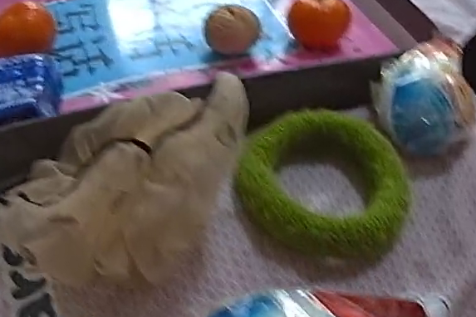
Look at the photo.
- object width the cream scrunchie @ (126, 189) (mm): 96
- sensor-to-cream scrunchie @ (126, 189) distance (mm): 164
